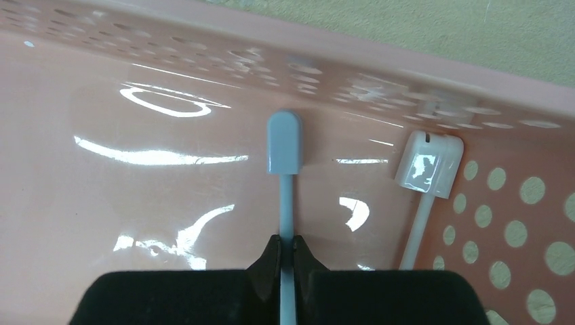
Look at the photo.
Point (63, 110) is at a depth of 146 mm.
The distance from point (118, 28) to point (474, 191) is 134 mm.
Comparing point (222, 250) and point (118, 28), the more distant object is point (222, 250).
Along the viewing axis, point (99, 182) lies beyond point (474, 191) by 35 mm.
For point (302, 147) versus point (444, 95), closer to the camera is point (444, 95).
